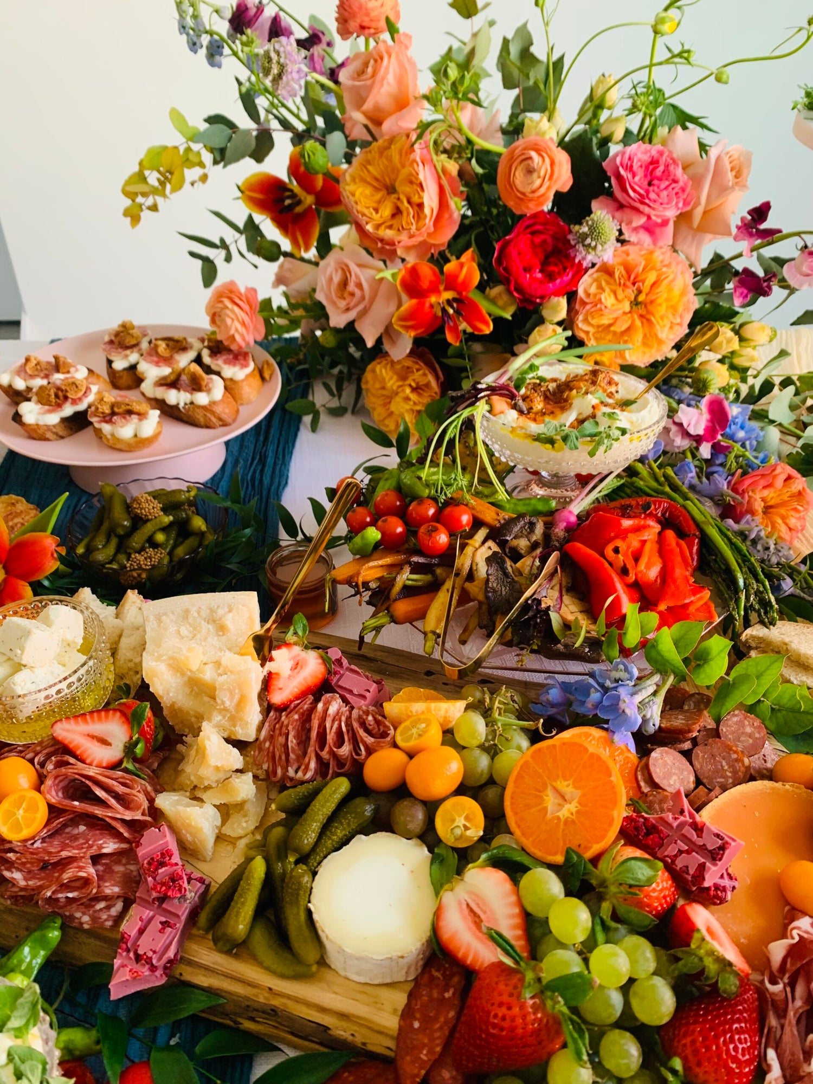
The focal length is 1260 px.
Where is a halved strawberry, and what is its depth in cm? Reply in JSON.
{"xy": [478, 915], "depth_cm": 62.7}
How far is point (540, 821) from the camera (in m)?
0.660
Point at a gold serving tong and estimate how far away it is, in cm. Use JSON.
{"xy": [309, 560], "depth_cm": 77.7}
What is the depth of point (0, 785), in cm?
68.5
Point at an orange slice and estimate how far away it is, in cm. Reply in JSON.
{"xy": [565, 800], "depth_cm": 66.1}
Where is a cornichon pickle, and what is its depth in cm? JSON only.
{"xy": [300, 915], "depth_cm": 65.5}
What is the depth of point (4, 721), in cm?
71.0
